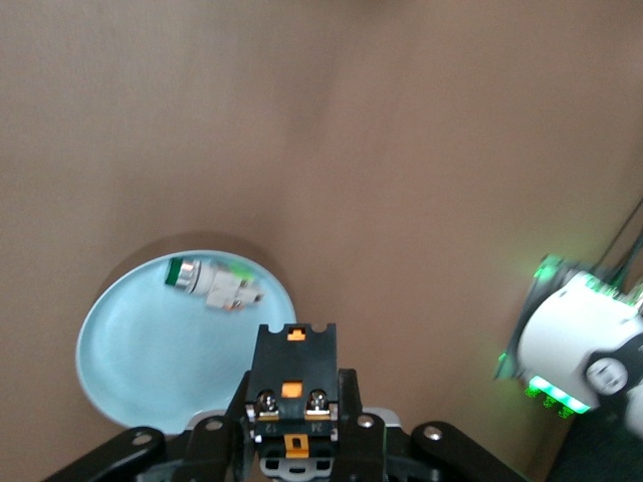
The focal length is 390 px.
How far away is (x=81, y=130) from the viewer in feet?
0.92

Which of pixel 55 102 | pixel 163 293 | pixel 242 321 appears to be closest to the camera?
pixel 55 102

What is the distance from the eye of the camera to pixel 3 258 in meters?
0.28

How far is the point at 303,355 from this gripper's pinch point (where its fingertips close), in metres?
0.04

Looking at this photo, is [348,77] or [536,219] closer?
[348,77]

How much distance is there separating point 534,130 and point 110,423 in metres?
0.54

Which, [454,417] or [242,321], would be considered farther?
[454,417]

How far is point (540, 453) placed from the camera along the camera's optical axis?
0.70m

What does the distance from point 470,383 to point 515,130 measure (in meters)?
0.35

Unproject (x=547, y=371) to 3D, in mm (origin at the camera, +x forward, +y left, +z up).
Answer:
(510, -294, -167)

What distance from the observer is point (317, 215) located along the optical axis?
0.38 metres

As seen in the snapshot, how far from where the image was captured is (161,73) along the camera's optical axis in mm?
288

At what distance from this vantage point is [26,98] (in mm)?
262

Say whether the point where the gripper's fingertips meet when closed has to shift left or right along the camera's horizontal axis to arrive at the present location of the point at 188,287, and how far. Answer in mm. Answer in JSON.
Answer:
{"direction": "left", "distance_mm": 100}

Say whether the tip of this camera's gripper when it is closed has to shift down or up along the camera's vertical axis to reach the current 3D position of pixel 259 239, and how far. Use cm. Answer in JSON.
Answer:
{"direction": "up", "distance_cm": 6.7}

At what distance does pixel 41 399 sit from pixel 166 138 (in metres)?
0.24

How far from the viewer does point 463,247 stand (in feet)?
1.52

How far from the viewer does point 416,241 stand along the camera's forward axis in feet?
1.42

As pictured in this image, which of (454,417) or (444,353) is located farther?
(454,417)

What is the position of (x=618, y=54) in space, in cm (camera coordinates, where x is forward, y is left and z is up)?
(46.3, -35.1, 22.8)

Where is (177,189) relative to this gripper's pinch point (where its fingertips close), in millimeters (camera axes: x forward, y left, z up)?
(153, 110, 108)

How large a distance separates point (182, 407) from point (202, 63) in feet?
1.01

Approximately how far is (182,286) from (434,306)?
0.981ft

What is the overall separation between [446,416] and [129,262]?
1.537 feet

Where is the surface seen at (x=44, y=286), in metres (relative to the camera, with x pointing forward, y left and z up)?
(0.301, 0.218, -0.032)

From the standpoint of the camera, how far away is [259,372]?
130 mm

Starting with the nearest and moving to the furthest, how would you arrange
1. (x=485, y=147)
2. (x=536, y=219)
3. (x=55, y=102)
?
(x=55, y=102) < (x=485, y=147) < (x=536, y=219)
